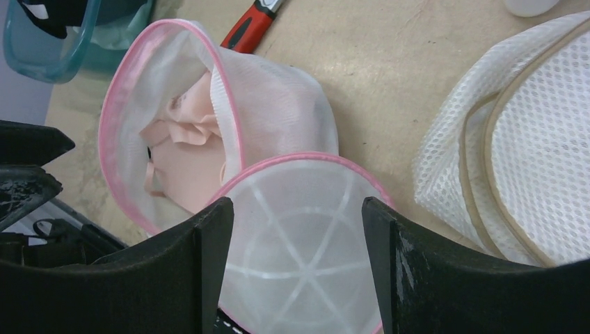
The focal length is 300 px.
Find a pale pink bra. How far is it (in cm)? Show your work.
Location: (181, 136)
Opposite edges: (178, 96), (188, 211)
Apparent size = √((188 - 178)² + (211 - 96)²) = 115 px
Real size ≈ 9.7 cm
Distance = focal length · real size / apparent size = 300 · 9.7 / 115 = 25.3 cm
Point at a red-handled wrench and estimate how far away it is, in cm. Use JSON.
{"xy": [242, 40], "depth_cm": 31.5}
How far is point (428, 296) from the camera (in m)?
0.074
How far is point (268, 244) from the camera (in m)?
0.203
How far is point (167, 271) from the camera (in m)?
0.077
